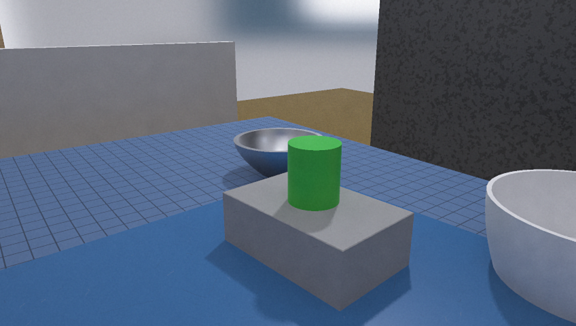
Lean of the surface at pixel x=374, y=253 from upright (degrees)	0
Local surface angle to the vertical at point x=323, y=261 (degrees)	0
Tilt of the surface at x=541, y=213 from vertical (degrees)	14
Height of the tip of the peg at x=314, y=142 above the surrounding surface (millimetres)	41
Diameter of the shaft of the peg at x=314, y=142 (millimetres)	35
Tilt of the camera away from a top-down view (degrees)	71
